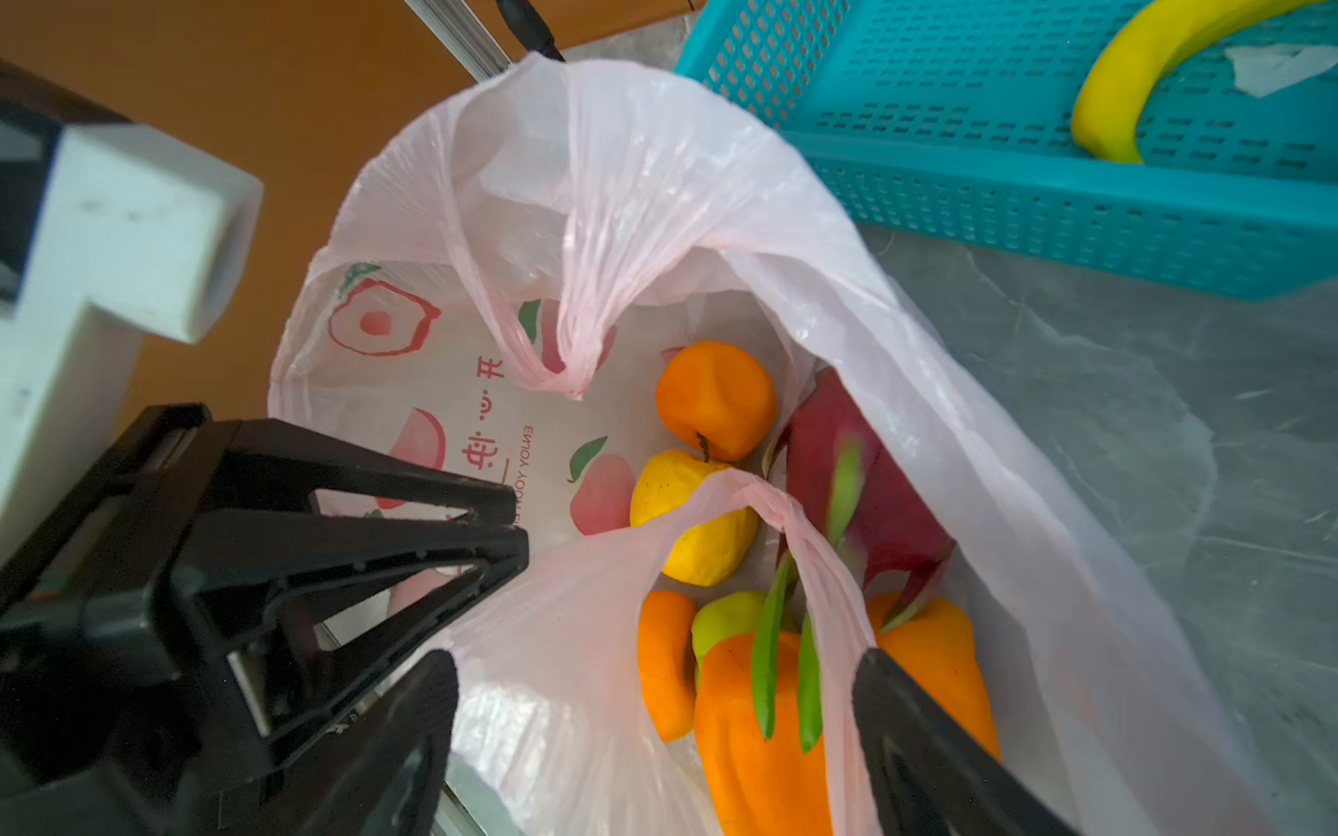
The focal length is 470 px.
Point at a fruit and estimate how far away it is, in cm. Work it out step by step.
Position in the image: (713, 393)
Edge pixels: (666, 367), (769, 431)
Apparent size = √((769 − 666)² + (431 − 367)²) = 121 px
Actual size ≈ 7.2 cm
Distance = focal length × actual size ÷ apparent size = 470 × 7.2 ÷ 121 = 28.0 cm
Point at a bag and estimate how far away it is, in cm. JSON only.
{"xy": [587, 219], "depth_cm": 14.7}
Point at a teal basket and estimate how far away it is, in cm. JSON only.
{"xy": [917, 97], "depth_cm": 32.8}
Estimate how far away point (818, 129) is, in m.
0.36
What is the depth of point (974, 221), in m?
0.25
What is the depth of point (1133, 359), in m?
0.23
